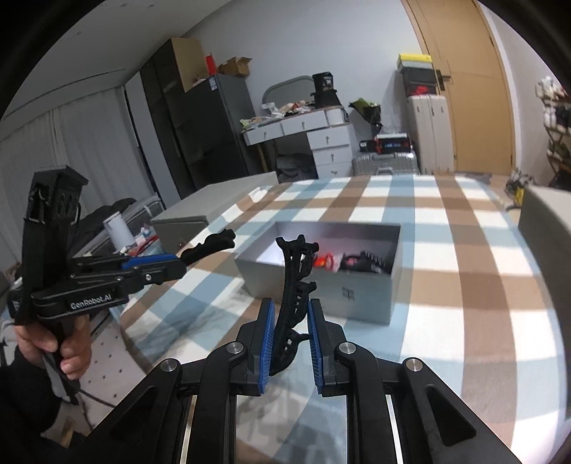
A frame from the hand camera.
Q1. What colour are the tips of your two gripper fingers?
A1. Blue

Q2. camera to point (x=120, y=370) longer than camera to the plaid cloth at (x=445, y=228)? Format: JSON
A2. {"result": true}

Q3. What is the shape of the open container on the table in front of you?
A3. A rectangular box

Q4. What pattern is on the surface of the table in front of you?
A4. Plaid

